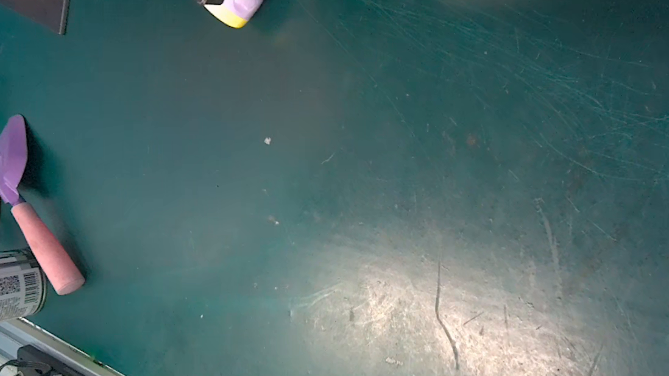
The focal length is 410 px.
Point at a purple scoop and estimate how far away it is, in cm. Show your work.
Location: (13, 139)
Edge pixels: (7, 201), (13, 116)
Apparent size = √((13 - 7)² + (201 - 116)²) = 85 px
Physical size ≈ 9.2 cm
Distance from the camera = focal length × physical size / apparent size = 410 × 9.2 / 85 = 44.4 cm
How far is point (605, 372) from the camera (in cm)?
25.3
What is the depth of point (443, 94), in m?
0.275
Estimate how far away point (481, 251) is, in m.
0.275
